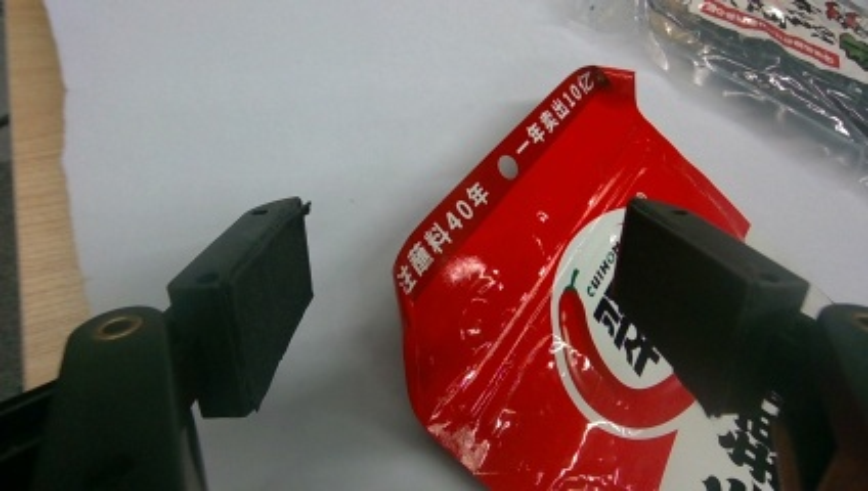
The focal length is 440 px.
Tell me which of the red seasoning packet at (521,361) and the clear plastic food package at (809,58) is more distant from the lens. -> clear plastic food package
